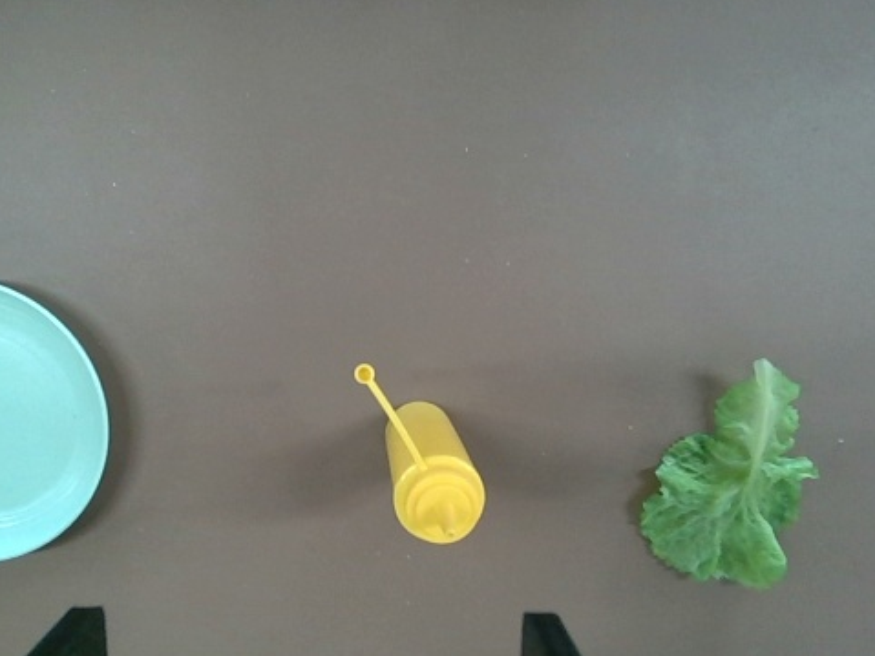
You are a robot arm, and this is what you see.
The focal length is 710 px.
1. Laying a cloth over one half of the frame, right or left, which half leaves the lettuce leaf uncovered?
Left.
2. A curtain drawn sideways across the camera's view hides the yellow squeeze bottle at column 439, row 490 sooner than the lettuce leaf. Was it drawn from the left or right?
Left.
